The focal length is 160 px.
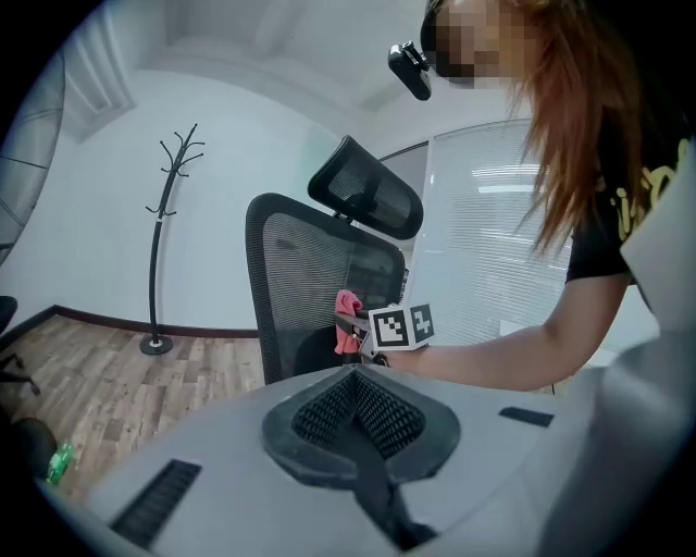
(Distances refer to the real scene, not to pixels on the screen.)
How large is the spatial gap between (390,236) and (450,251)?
87.1 centimetres

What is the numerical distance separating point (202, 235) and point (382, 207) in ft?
4.82

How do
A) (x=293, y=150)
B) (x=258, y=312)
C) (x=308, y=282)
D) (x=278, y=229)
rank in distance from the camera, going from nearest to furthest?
(x=258, y=312) → (x=278, y=229) → (x=308, y=282) → (x=293, y=150)

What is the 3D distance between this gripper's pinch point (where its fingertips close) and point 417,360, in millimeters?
153

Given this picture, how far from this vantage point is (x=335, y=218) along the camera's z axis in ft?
1.43

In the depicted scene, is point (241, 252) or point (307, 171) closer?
point (241, 252)

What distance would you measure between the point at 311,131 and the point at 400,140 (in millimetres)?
1019

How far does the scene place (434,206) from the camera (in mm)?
1222

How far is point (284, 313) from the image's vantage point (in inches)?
12.31

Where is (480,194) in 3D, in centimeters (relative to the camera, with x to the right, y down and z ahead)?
(96.6, -64.6, 94.5)

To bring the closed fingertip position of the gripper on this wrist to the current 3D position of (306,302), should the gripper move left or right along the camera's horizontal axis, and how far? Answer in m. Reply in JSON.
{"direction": "left", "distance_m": 0.104}

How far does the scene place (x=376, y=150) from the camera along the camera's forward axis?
1.77 m

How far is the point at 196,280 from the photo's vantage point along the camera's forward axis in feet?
3.60

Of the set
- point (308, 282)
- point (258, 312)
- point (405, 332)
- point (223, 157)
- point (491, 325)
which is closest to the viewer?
point (405, 332)

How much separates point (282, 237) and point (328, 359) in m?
0.30

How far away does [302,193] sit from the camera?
4.994 ft

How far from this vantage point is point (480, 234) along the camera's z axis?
94.8 centimetres

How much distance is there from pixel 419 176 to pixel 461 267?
3.450 feet

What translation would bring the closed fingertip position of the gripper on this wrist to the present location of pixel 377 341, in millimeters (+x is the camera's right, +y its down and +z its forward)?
(35, 39, 132)

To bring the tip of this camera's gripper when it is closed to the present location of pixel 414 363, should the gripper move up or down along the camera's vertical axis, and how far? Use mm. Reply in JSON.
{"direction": "down", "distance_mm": 68}

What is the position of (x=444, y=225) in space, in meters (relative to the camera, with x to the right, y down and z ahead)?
(0.742, -0.437, 1.152)

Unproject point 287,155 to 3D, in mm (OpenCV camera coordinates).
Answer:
(-622, -1266, 1350)

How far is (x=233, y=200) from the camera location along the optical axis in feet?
3.81

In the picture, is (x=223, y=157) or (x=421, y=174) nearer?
(x=223, y=157)

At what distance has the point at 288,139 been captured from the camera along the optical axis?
1.32m

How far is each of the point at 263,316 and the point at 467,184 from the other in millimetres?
1547

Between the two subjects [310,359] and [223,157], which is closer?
[310,359]
